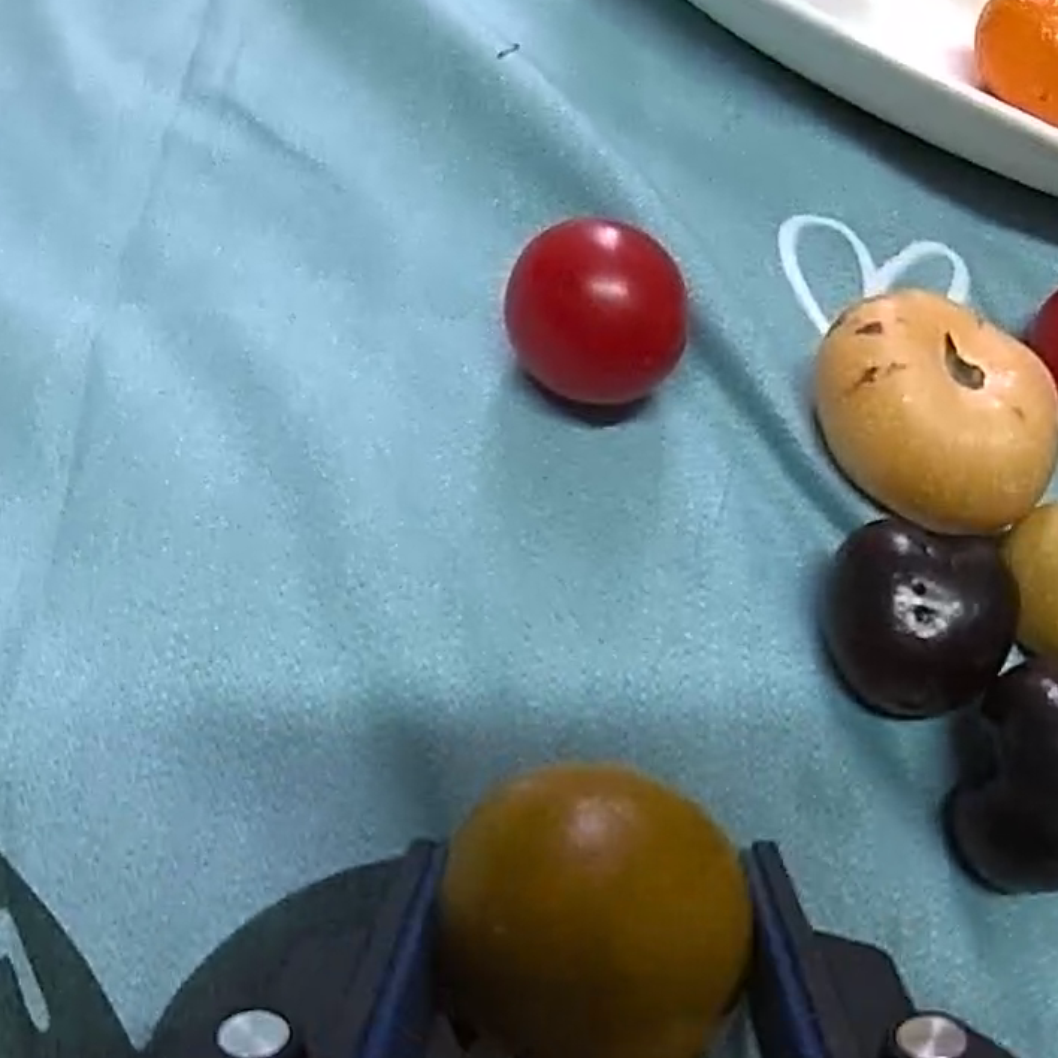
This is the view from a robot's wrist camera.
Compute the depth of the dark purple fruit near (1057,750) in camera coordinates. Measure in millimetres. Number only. 119
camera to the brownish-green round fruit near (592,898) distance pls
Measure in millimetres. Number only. 95
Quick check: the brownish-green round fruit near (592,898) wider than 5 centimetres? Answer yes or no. No.
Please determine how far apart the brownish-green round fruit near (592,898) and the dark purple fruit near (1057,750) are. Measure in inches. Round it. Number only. 3
